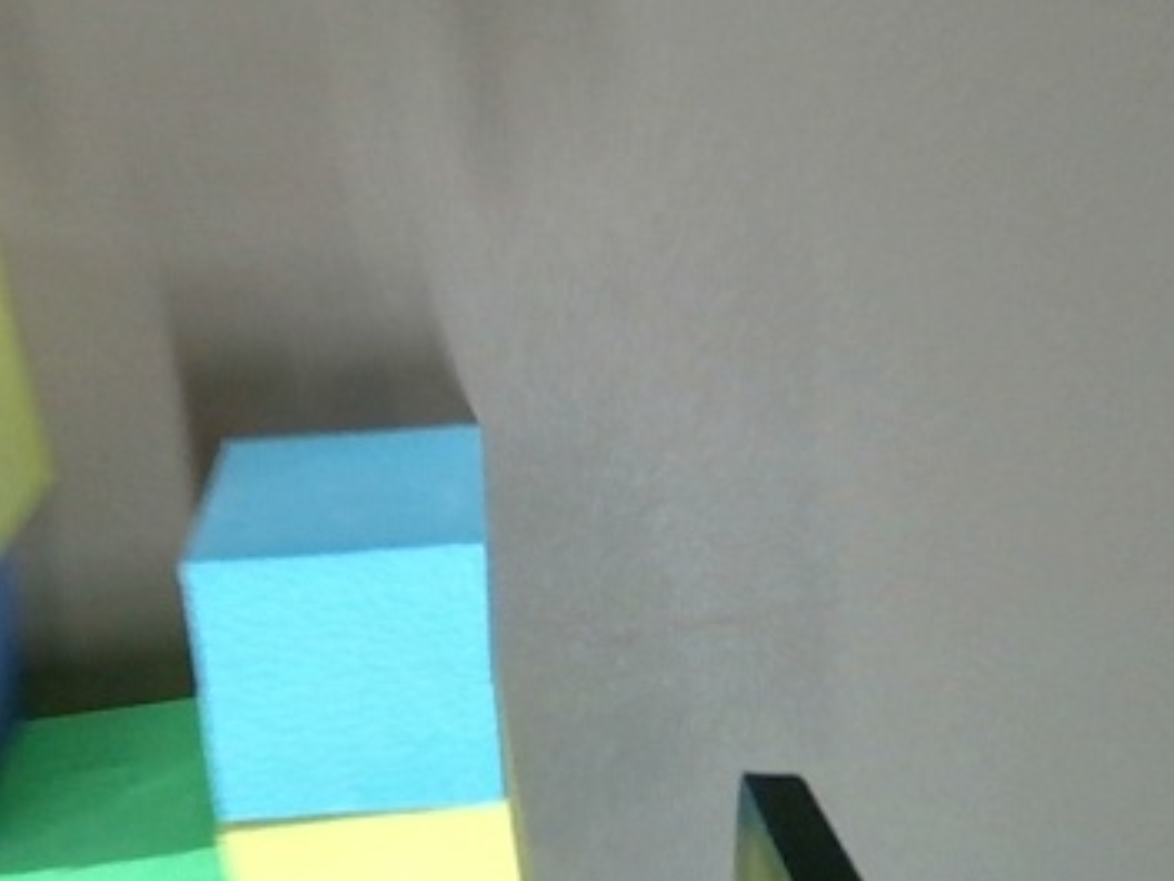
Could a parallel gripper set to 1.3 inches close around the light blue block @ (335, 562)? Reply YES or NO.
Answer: NO.
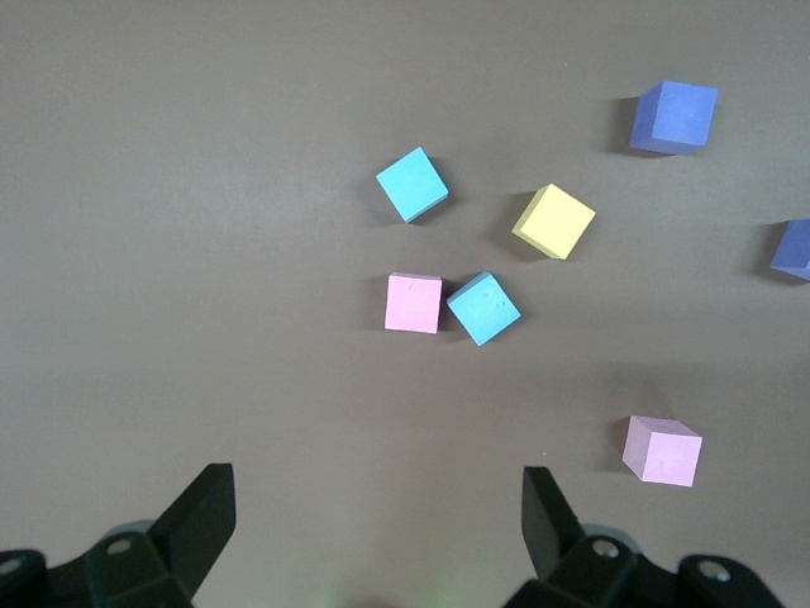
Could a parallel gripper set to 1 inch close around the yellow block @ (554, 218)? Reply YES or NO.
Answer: NO.
